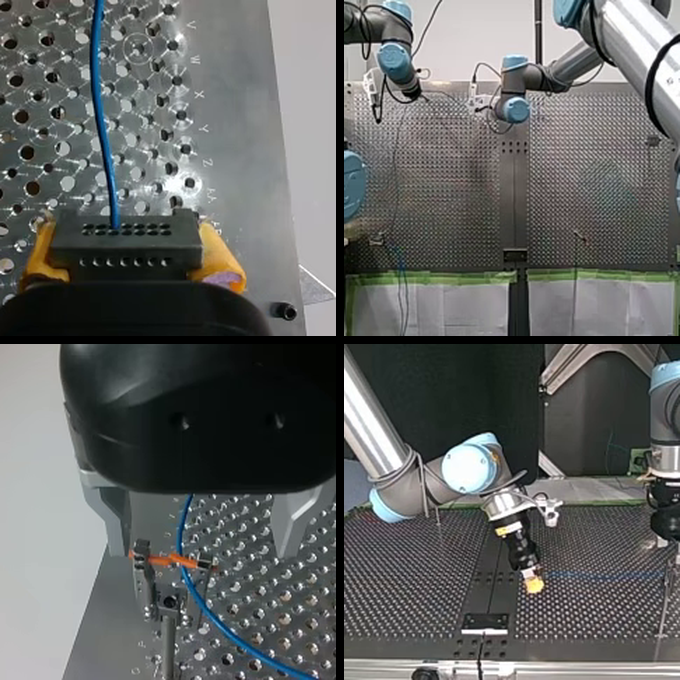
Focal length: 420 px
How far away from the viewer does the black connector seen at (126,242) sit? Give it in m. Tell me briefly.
About 0.109 meters from the camera.
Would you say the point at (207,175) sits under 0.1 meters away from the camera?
no
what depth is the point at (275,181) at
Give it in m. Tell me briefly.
Roughly 0.265 meters from the viewpoint.
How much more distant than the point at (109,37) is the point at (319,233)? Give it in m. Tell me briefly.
0.056 meters behind.
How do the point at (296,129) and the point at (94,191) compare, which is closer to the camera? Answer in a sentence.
The nearer one is the point at (94,191).
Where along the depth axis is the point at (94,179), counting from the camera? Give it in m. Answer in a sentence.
It's about 0.234 meters away.
